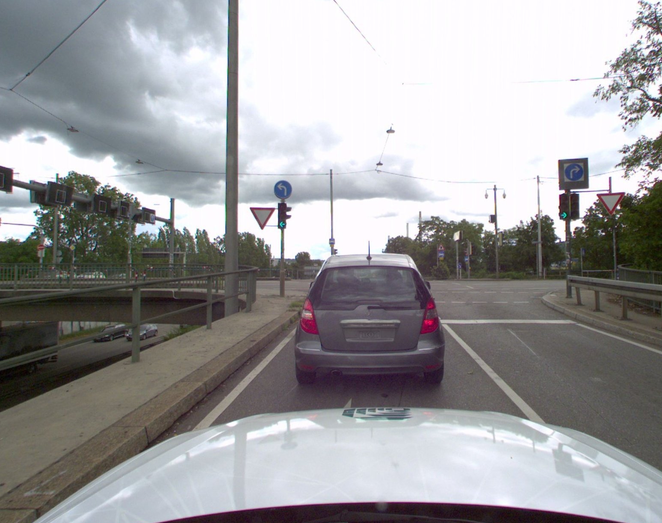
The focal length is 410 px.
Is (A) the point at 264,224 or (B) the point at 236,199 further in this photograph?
(A) the point at 264,224

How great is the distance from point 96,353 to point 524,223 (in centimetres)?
4689

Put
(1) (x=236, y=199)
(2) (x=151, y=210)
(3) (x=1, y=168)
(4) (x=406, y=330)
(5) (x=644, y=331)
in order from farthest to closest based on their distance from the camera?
(2) (x=151, y=210) → (3) (x=1, y=168) → (1) (x=236, y=199) → (5) (x=644, y=331) → (4) (x=406, y=330)

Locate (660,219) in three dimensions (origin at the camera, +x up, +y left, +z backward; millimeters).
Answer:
(1307, -10411, -12079)

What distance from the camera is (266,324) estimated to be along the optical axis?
8296 millimetres

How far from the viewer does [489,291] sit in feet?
58.3

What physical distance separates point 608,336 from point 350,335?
18.2 feet

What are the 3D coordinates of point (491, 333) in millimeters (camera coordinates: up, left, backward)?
(-1377, -3122, -7772)

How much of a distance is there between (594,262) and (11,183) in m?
48.4

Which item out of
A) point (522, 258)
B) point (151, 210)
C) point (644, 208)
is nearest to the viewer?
point (644, 208)

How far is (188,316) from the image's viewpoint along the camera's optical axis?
57.3 ft

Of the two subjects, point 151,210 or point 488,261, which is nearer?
point 151,210

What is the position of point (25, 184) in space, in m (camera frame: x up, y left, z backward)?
(4.20, 16.67, -24.59)

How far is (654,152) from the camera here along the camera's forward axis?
16595 mm

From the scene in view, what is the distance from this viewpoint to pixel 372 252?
5.39m

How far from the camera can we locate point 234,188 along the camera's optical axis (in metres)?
10.5

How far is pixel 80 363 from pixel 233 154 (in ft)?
108

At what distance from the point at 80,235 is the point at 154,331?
1713 inches

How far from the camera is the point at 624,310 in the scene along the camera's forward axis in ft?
31.1

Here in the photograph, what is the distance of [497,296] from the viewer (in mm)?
15064

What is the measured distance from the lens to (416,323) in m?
4.46

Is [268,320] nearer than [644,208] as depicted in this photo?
Yes

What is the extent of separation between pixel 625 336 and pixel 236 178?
358 inches
